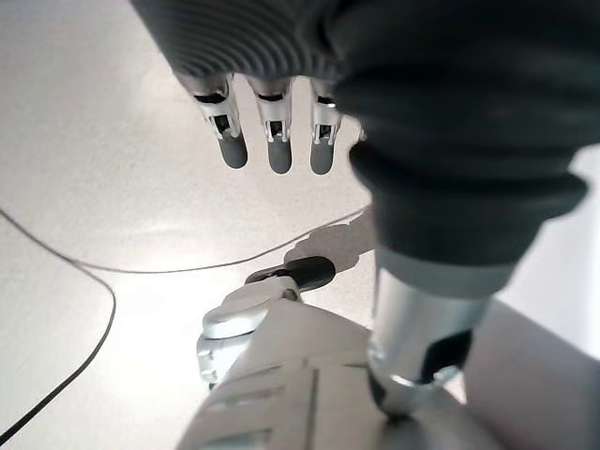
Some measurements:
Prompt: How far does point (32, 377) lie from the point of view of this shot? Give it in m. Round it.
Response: approximately 0.60 m

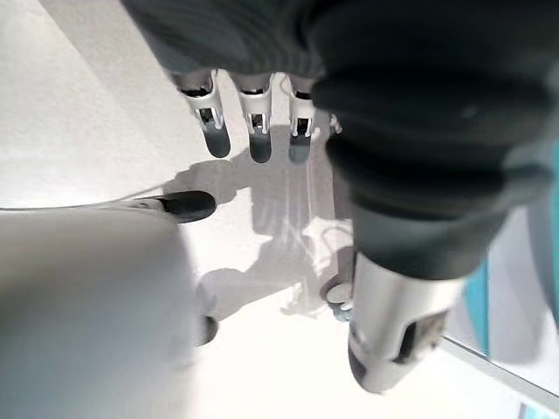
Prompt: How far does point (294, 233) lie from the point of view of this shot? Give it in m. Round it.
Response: approximately 0.72 m

